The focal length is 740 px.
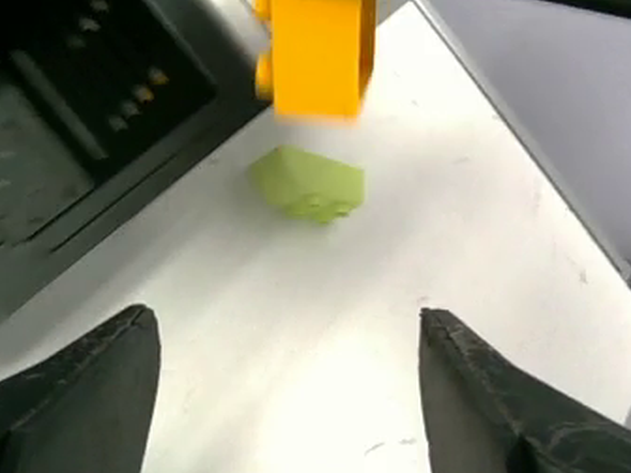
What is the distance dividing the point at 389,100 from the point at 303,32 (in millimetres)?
280

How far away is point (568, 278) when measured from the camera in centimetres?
48.3

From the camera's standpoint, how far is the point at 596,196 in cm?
55.5

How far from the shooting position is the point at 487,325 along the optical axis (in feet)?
1.416

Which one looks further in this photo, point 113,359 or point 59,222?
point 59,222

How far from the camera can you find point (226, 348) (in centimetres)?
33.8

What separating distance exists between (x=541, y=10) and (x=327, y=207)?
23.1 centimetres

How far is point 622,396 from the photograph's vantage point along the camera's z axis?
0.482m

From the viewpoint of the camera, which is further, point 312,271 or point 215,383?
point 312,271

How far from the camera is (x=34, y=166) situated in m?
0.288

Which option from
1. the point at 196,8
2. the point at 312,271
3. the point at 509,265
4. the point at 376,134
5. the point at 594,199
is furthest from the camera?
the point at 594,199

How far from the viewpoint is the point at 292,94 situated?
0.169m

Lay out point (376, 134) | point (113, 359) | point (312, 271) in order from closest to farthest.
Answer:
point (113, 359)
point (312, 271)
point (376, 134)

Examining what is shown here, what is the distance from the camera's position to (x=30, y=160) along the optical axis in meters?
0.288

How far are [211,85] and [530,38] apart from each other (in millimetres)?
350

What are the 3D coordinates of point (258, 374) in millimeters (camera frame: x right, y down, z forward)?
(-27, 64, 343)

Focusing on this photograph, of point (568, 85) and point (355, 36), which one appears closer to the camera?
point (355, 36)

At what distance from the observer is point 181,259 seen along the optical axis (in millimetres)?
337

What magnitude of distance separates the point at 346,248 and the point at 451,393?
0.294 meters

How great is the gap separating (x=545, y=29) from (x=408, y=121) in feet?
0.430

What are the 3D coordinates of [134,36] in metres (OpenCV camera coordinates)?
(-0.055, -0.061, 0.224)

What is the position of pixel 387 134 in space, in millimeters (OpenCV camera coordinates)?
(42, -59, 427)
